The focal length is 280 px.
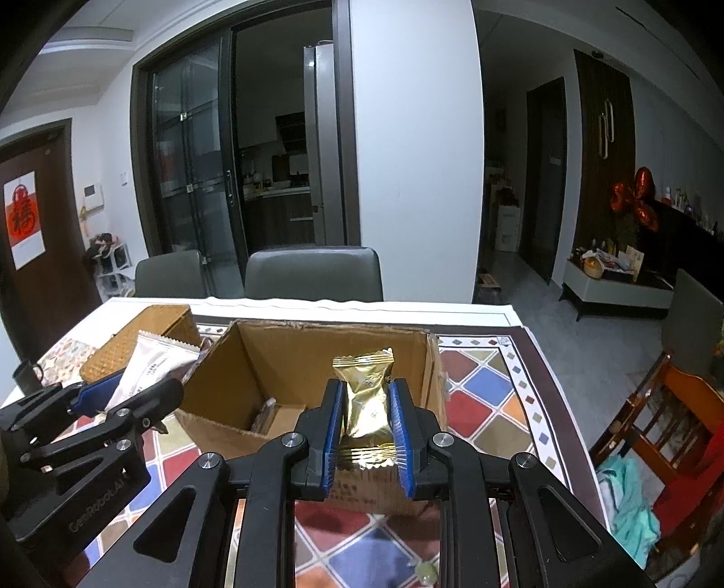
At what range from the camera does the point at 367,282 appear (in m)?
0.678

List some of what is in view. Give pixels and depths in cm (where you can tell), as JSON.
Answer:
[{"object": "gold snack packet", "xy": [365, 398], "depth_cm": 11.3}, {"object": "small candy", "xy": [425, 572]}]

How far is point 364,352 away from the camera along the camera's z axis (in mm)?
302

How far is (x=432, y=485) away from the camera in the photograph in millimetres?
61

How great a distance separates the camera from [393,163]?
1.140 metres

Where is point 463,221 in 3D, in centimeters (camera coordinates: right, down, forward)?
(46.8, -43.0, 123.8)

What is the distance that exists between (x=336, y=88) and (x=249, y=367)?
131.2 centimetres

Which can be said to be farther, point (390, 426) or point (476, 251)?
point (476, 251)

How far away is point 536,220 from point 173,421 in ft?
11.057

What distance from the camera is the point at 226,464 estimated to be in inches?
2.44

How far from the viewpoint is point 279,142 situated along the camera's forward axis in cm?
305.0

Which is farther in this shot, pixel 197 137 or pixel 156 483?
pixel 197 137

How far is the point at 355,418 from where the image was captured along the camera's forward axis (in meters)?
0.107

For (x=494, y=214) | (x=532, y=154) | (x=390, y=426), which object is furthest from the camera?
(x=494, y=214)

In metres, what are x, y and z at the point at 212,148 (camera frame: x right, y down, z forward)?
(-0.916, -0.972, 1.273)

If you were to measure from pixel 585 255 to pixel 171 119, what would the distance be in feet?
10.194

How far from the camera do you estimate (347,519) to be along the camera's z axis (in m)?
0.239

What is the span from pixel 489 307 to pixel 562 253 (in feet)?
7.019
